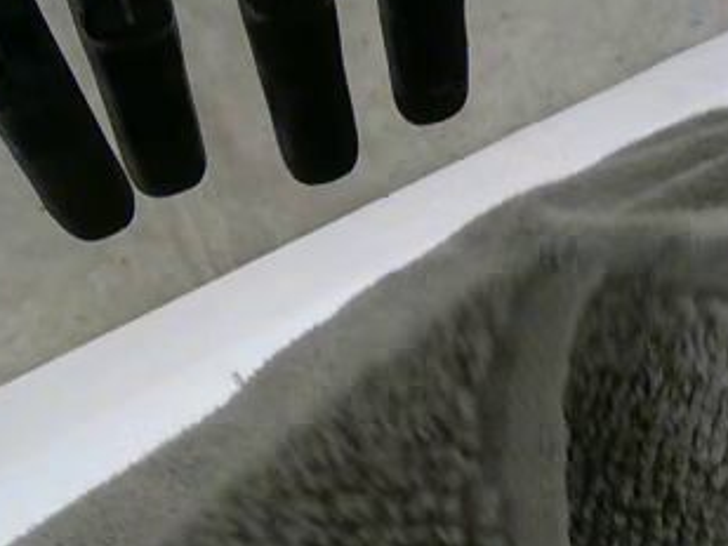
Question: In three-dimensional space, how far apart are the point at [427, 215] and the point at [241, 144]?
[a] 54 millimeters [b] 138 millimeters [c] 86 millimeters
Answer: [b] 138 millimeters

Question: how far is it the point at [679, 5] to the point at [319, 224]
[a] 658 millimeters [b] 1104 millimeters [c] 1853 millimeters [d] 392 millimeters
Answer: [d] 392 millimeters

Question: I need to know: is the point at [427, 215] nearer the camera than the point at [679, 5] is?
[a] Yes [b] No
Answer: [a] Yes

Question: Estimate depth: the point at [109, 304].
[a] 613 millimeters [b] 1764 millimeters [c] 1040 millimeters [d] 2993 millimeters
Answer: [a] 613 millimeters

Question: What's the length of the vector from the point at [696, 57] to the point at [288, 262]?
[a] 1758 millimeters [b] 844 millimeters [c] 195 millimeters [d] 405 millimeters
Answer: [d] 405 millimeters

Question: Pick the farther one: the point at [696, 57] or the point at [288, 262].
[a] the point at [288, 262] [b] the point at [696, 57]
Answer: [b] the point at [696, 57]

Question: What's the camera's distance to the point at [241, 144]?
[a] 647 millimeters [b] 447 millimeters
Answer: [a] 647 millimeters

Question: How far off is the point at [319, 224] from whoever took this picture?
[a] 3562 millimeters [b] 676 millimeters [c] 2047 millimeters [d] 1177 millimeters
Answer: [b] 676 millimeters

